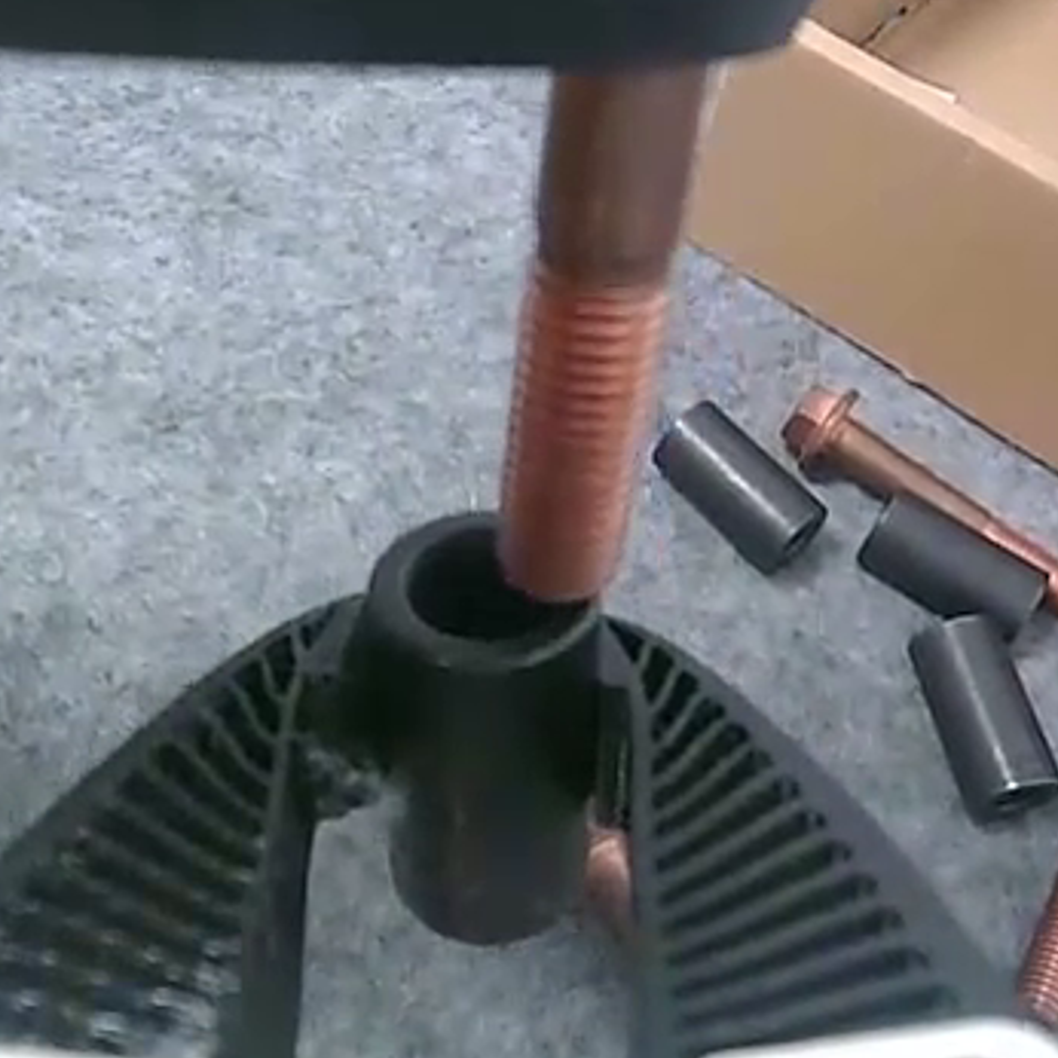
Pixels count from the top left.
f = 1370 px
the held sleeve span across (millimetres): 22
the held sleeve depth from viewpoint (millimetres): 112
